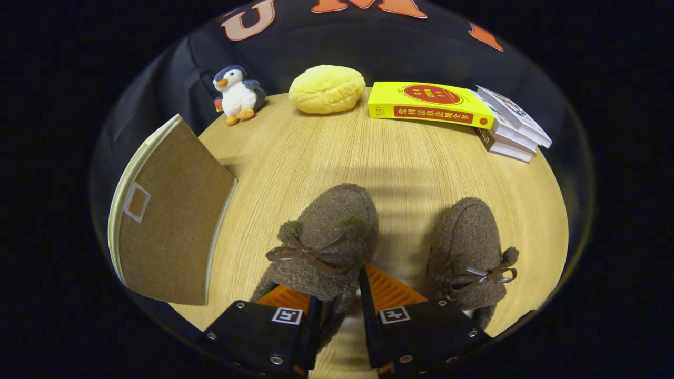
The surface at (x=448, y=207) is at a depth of eight inches.
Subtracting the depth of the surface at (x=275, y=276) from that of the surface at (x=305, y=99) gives seven inches.
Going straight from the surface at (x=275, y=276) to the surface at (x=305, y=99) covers thirteen inches.
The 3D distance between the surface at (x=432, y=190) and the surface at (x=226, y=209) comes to twelve inches.
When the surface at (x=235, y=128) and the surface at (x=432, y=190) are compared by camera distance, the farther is the surface at (x=235, y=128).
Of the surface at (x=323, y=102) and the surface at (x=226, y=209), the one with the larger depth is the surface at (x=323, y=102).
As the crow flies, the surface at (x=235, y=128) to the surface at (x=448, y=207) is twenty-one inches.
